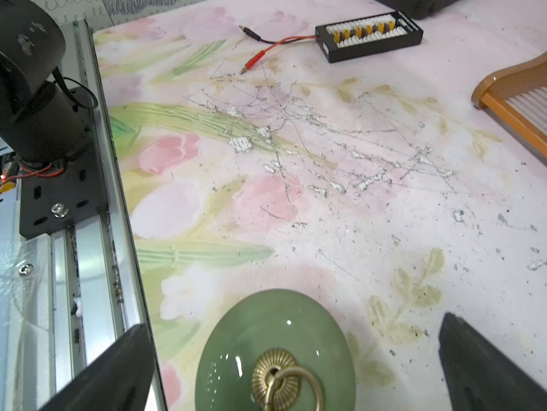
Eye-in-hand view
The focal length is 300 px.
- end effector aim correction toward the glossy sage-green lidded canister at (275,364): left by 0.008 m / down by 0.041 m
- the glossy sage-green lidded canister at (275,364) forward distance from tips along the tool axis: 0.017 m
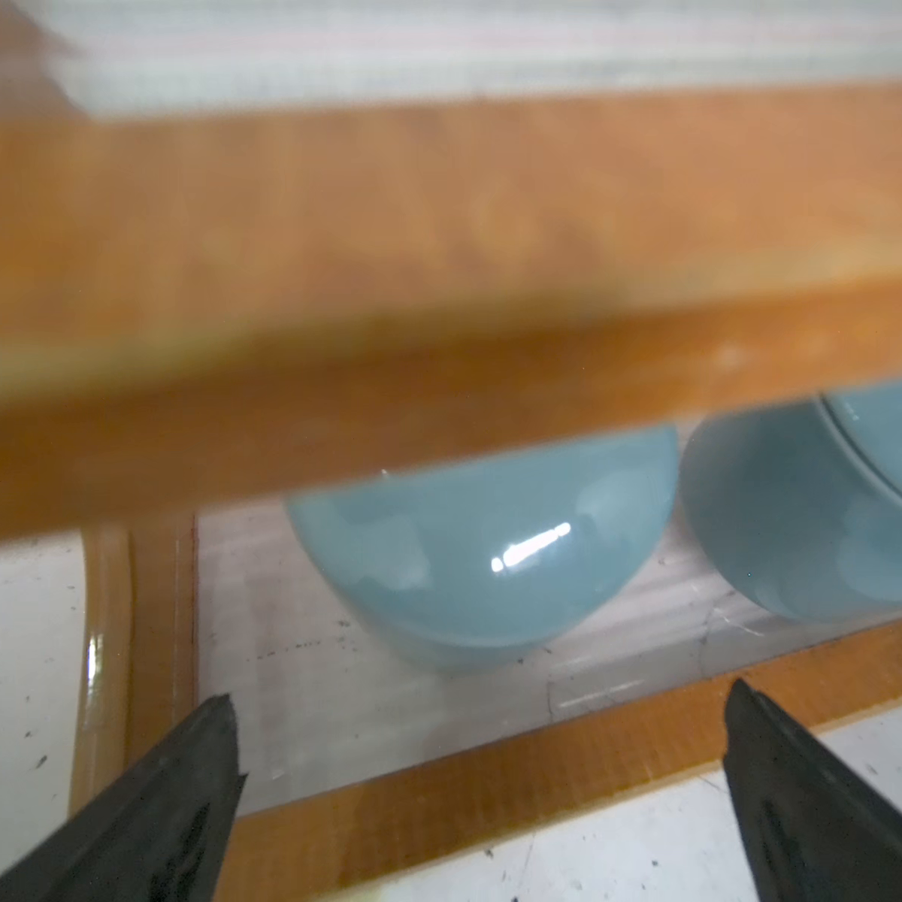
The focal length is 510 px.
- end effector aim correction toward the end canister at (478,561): left by 0.001 m / up by 0.037 m
